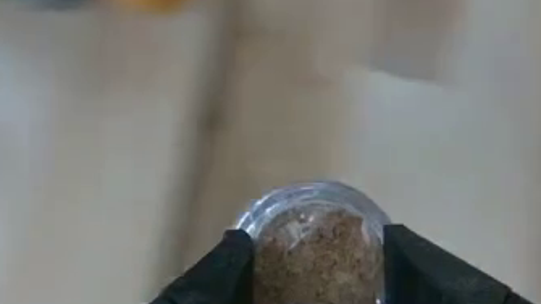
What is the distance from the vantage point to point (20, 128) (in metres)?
0.23

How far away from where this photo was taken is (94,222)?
0.22 m

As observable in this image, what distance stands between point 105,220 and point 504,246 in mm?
184

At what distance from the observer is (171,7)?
0.783ft

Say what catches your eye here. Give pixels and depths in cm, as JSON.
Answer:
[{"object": "small cork-lidded jar", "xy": [314, 274], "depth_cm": 10.2}]

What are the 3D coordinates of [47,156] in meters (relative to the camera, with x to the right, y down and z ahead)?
(-0.099, 0.002, 0.231)

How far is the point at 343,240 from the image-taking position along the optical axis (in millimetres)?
104

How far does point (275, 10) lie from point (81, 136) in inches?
4.83

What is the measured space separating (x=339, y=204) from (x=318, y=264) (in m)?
0.01

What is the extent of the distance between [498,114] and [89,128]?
19.6cm

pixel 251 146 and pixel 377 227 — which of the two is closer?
pixel 377 227

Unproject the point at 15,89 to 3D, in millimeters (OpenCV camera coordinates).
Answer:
(-117, -29, 239)

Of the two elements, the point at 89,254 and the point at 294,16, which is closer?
the point at 89,254

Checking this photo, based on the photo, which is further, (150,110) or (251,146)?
(251,146)

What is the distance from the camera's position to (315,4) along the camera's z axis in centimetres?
28.2

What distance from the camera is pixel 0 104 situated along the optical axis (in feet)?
0.78

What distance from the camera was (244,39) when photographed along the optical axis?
281mm

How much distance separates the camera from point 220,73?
27.9cm
